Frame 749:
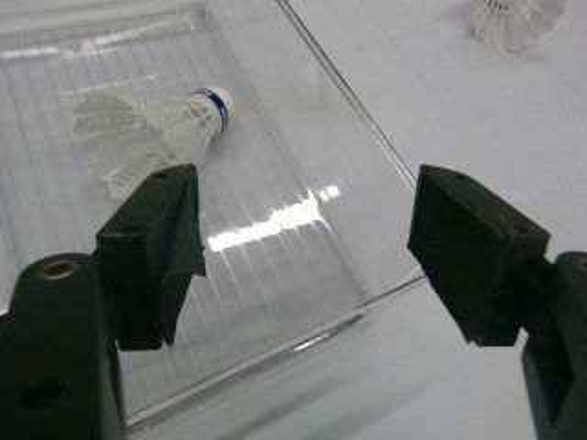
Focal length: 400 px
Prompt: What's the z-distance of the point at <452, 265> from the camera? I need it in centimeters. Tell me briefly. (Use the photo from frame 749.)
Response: Close to 9.2 cm.

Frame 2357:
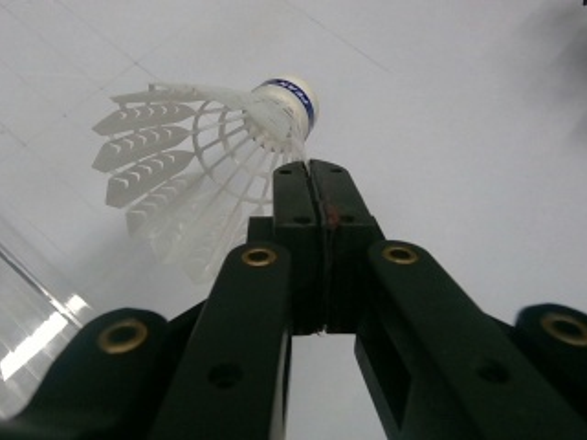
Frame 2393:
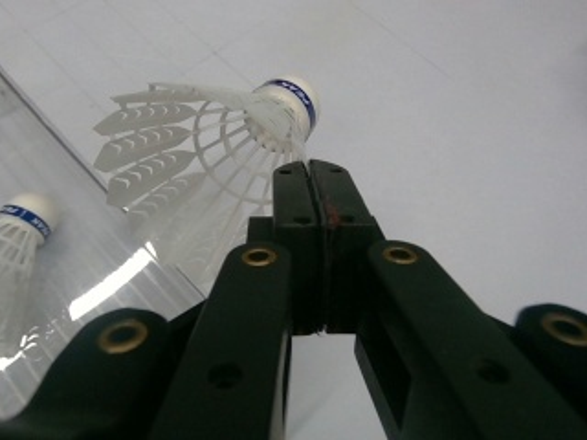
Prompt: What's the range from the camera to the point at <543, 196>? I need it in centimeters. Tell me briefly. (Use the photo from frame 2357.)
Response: Close to 26.8 cm.

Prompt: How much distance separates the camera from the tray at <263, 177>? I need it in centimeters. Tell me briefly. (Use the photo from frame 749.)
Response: 22.8 cm or so.

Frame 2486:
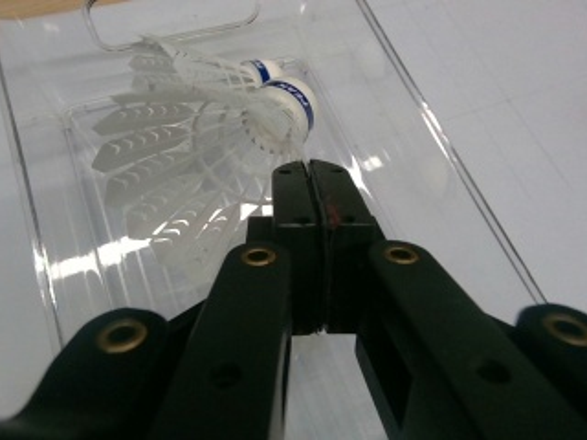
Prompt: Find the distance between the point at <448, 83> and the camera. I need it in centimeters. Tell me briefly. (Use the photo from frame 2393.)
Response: Estimated at 30.3 cm.

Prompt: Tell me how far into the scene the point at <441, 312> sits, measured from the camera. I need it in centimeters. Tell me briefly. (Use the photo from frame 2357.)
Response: 6.3 cm or so.

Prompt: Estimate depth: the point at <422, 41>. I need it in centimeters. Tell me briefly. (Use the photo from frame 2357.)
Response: It's about 30.8 cm away.

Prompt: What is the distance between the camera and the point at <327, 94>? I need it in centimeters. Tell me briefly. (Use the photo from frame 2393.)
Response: I'd estimate 28.7 cm.

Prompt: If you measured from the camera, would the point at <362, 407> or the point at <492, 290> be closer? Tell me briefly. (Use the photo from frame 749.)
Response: The point at <492, 290> is nearer.

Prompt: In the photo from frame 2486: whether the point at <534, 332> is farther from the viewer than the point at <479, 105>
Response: No

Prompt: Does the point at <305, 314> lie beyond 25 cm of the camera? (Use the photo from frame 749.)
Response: No

